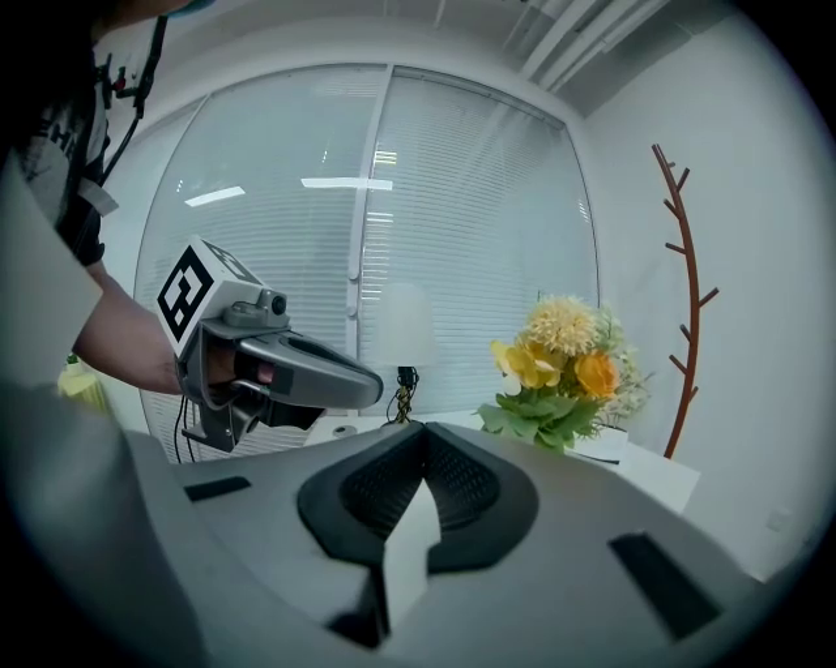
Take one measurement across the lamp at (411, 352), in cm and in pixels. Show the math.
Real size ≈ 12.9 cm
Edges: (375, 352), (436, 352)
Apparent size = 436 − 375 = 61 px
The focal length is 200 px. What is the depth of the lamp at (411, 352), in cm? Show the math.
Depth = focal length × real size ÷ apparent size = 200 × 12.9 ÷ 61 = 42.3 cm
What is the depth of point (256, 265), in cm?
50.5
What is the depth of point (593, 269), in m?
0.771
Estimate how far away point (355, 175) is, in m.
0.543
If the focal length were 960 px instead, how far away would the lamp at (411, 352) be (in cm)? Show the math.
Depth = focal length × real size ÷ apparent size = 960 × 12.9 ÷ 61 = 203.0 cm
